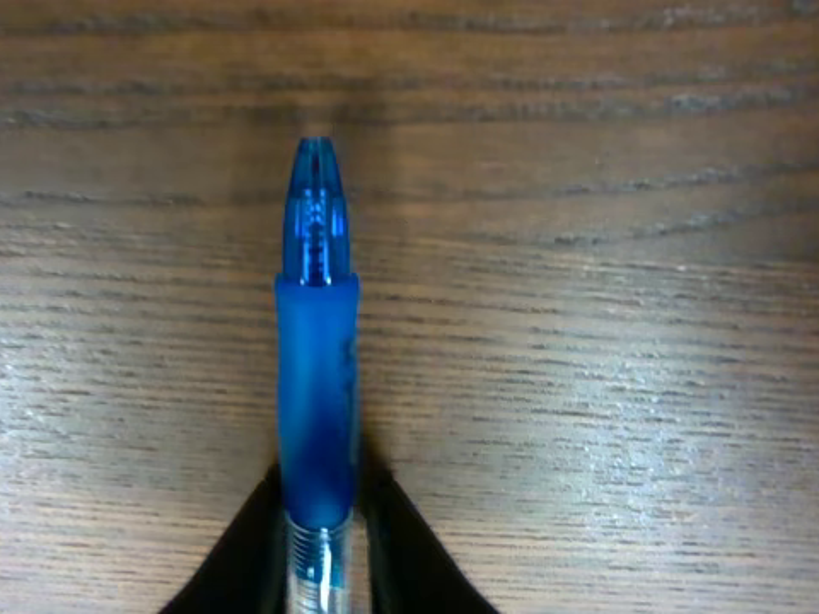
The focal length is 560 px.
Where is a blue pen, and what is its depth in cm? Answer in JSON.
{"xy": [314, 282], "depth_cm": 7.1}
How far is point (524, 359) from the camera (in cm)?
8.5
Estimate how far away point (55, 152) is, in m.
0.073
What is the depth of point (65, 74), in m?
0.069
